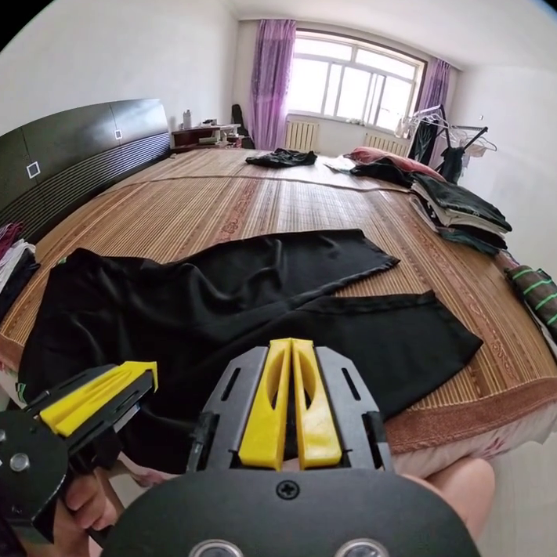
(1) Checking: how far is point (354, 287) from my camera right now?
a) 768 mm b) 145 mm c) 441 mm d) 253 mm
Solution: c
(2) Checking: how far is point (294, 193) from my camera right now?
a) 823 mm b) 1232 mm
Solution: a
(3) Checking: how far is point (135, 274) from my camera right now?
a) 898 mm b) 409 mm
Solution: b
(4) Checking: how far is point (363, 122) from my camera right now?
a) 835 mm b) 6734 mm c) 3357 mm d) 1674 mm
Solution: c
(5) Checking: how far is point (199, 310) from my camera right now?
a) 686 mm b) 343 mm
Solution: b
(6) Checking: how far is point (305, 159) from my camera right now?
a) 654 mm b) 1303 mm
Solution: b
